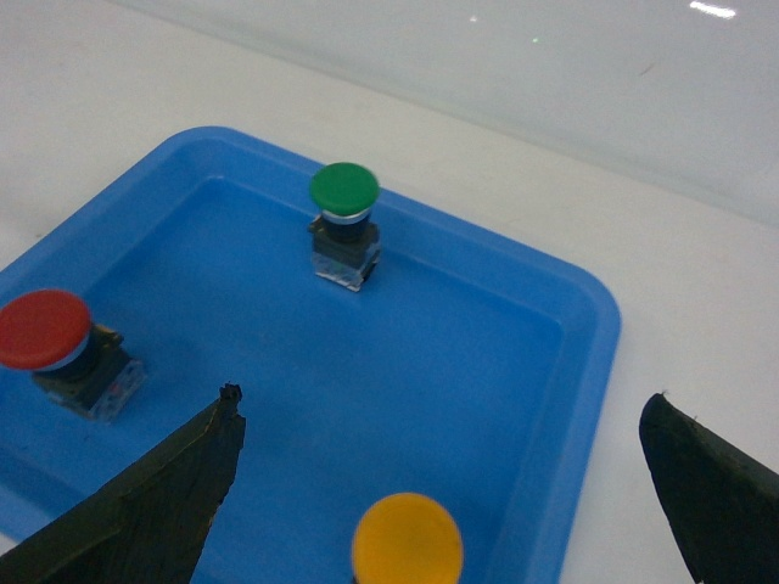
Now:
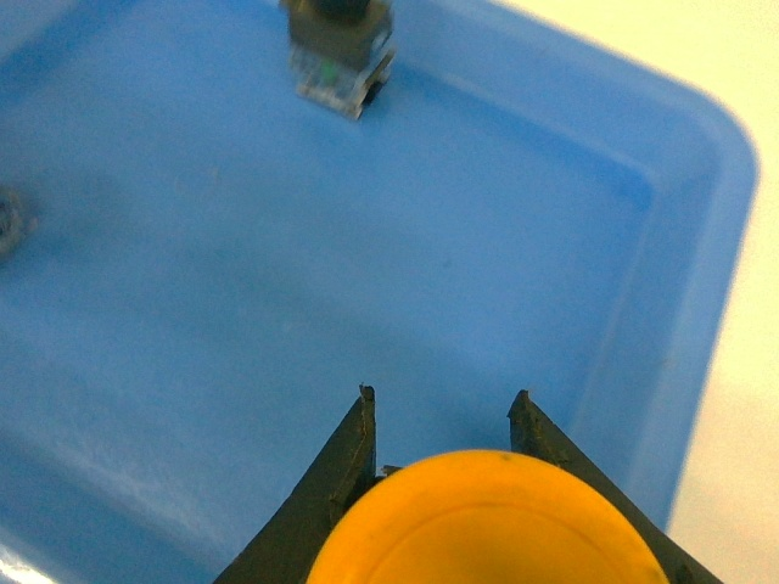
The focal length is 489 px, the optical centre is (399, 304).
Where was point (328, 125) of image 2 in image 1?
[337, 297]
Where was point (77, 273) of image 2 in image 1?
[175, 410]
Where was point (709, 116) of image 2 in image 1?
[587, 284]
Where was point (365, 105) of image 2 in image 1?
[362, 281]
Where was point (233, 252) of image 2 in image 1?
[277, 391]
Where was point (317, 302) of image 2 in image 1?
[335, 423]
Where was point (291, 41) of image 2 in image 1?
[313, 250]
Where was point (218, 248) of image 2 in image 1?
[267, 389]
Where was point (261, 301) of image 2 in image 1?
[297, 424]
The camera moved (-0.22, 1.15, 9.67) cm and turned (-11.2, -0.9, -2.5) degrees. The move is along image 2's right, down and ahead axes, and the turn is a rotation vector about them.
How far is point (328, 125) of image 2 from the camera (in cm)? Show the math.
Same point in image 1: (337, 297)
Lens distortion: small
With the camera's turn undone = (337, 297) rotated by (11.2, 0.9, 2.5) degrees = (346, 197)
Disparity in y = 197 - 125 = 72 px
Pixels from centre = 197 - 304 = -107 px
Depth = (focal length × move down - pixels from centre × move ahead) / disparity = (489 × 1.15 - (-107) × 9.67) / 72 = (562.35 - (-1034.69)) / 72 = 1597.04 / 72 = 22.2 cm
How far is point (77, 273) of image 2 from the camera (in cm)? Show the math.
Same point in image 1: (175, 410)
Lens distortion: small
With the camera's turn undone = (175, 410) rotated by (11.2, 0.9, 2.5) degrees = (187, 303)
Disparity in x = 187 - 77 = 110 px
Pixels from centre = 187 - 399 = -212 px
Depth = (focal length × move right - pixels from centre × move ahead) / disparity = (489 × (-0.22) - (-212) × 9.67) / 110 = (-107.58 - (-2050.04)) / 110 = 1942.46 / 110 = 17.7 cm
